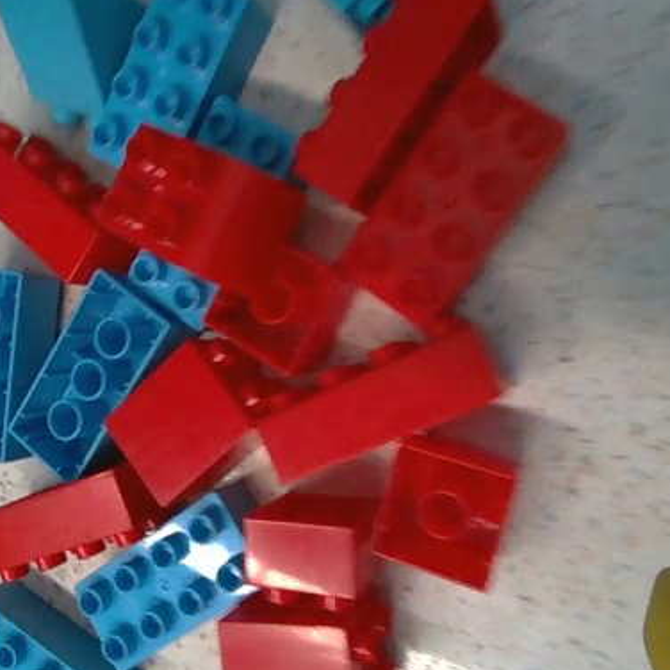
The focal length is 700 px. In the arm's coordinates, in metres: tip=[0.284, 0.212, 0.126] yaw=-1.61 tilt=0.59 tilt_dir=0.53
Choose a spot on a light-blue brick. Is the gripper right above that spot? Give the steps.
Light-blue brick: at (202, 32)
Where the gripper would land: (431, 487)
Gap right in the image ~ -0.067 m
Gap up in the image ~ 0.131 m
Image right, in the arm's axes = (cos(yaw), sin(yaw)) = (cos(-1.61), sin(-1.61)) = (-0.039, -0.999)
Image up, in the arm's axes = (-sin(yaw), cos(yaw)) = (0.999, -0.039)
Move = gap right * image right + gap up * image up = -0.067 * (-0.039, -0.999) + 0.131 * (0.999, -0.039) = (0.133, 0.062) m
Target = tip + move = (0.284, 0.212) + (0.133, 0.062) = (0.417, 0.274) m
Distance to move = sqrt(0.133**2 + 0.062**2) = 0.147 m
Lined up (within 0.02 m)? 0.147 >= 0.02, so no
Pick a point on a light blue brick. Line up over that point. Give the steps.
Light blue brick: at (0, 328)
Where the gripper would land: (431, 487)
Gap right in the image ~ -0.143 m
Gap up in the image ~ 0.044 m
Image right, in the arm's axes = (cos(yaw), sin(yaw)) = (cos(-1.61), sin(-1.61)) = (-0.039, -0.999)
Image up, in the arm's axes = (-sin(yaw), cos(yaw)) = (0.999, -0.039)
Move = gap right * image right + gap up * image up = -0.143 * (-0.039, -0.999) + 0.044 * (0.999, -0.039) = (0.050, 0.141) m
Target = tip + move = (0.284, 0.212) + (0.050, 0.141) = (0.334, 0.353) m
Distance to move = sqrt(0.050**2 + 0.141**2) = 0.150 m
Lined up before the move (within 0.02 m)? 0.150 >= 0.02, so no
